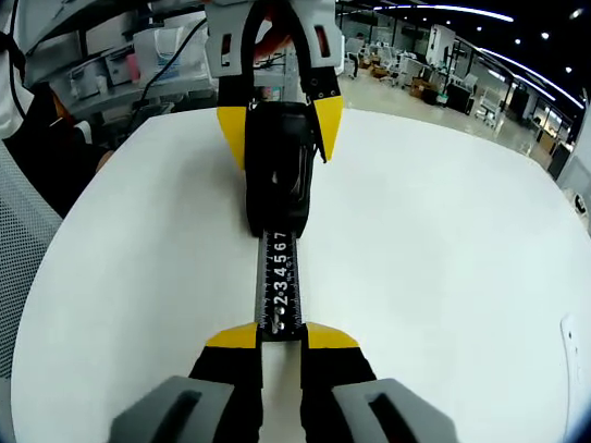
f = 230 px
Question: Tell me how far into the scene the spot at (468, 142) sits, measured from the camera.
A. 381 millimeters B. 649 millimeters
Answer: A

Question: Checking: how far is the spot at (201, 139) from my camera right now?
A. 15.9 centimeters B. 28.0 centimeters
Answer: B

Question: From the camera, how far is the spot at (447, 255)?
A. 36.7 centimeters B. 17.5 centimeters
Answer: B

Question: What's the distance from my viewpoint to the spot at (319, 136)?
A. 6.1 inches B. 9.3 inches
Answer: A

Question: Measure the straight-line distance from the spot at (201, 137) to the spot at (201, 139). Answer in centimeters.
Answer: 0.6 centimeters.

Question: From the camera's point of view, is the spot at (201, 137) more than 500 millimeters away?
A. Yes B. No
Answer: B

